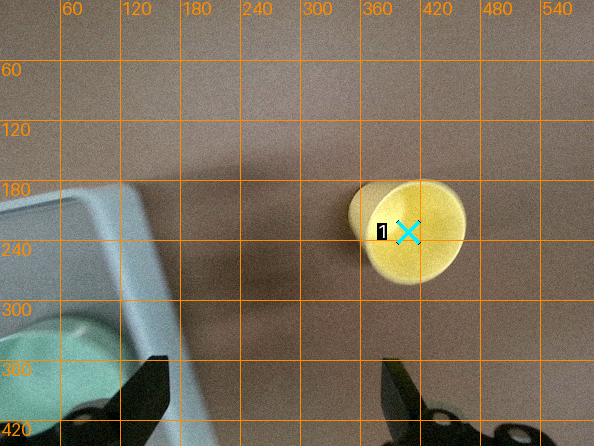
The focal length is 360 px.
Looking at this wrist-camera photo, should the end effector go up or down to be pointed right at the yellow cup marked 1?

Up.

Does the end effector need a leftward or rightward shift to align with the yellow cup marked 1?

Right.

